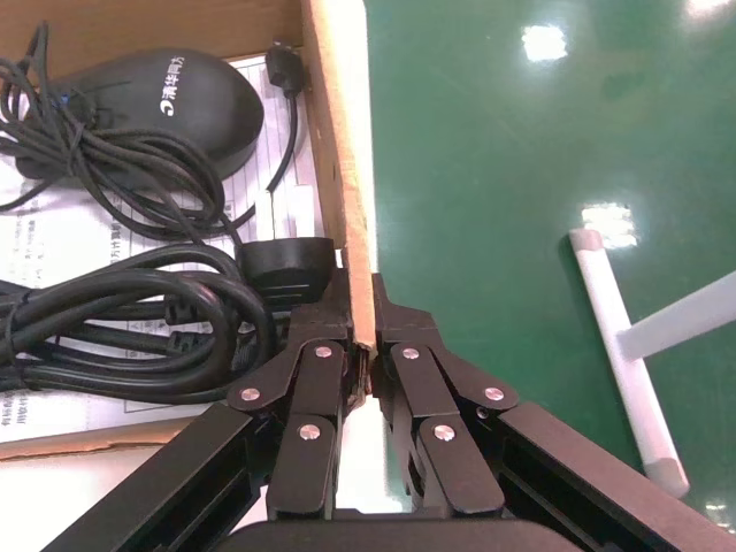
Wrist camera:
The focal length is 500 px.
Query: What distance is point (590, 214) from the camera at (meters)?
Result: 0.980 meters
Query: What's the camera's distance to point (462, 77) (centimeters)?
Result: 105.6 centimeters
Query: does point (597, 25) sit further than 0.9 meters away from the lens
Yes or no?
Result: yes
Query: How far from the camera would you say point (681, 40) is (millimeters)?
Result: 1178 millimeters
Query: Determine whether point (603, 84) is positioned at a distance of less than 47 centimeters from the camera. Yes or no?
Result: no
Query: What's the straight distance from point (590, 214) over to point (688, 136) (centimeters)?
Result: 31.7 centimeters
